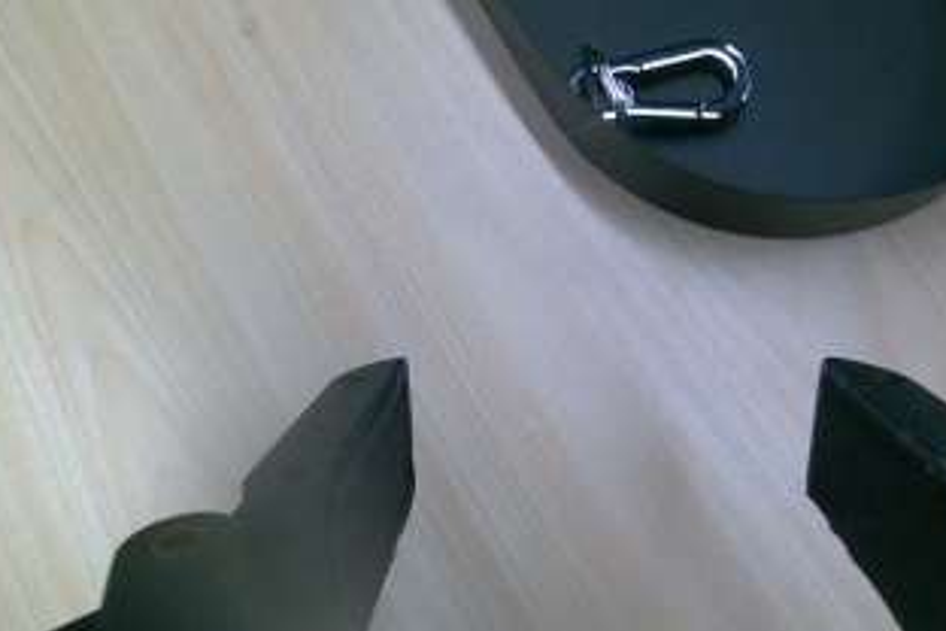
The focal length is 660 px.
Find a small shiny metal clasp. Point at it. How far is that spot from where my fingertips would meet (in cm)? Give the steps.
Where the fingertips would meet: pixel (605, 402), depth ≈ 11.2 cm
Small shiny metal clasp: pixel (604, 80), depth ≈ 17.5 cm
Ahead = object depth - fingertip depth = 17.5 - 11.2 = 6.3 cm
Right of the fingertips ≈ 0.5 cm
Down from the fingertips ≈ -8.2 cm
Distance = sqrt(ahead^2 + right^2 + down^2) = sqrt(6.3^2 + 0.5^2 + (-8.2)^2) = 10.4 cm
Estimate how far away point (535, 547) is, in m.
0.167
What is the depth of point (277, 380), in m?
0.173
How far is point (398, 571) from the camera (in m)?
0.168
